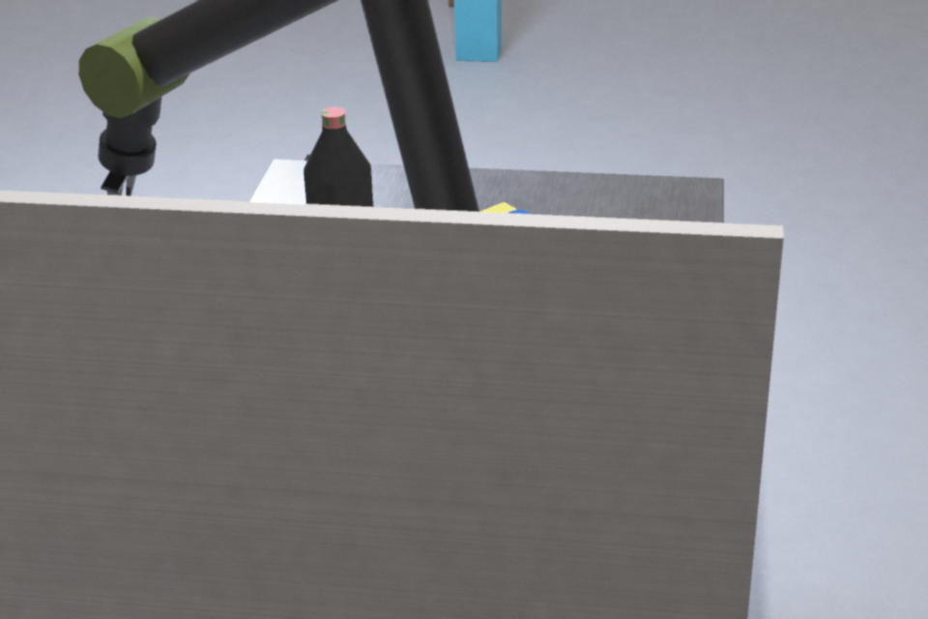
Prompt: how much further back is point (x=489, y=209) compared to point (x=134, y=431)
Response: 0.96 m.

Prompt: Could you estimate how far point (x=138, y=136) is from the camera?
Response: 1.94 m.

Prompt: How far off is point (x=376, y=75) from whoever took this picture?
Response: 4.62 m.

Prompt: what is distance of point (x=594, y=326) to the camera
Response: 1.26 m.

Prompt: Would you say point (x=26, y=594) lies more than 3 m from where the camera is?
Response: No.

Prompt: Tell me how far into the scene point (x=501, y=204) sits, measured from the camera.
Response: 2.35 m.

Prompt: Distance of point (x=489, y=209) relative to point (x=26, y=594)?
Response: 1.05 m.

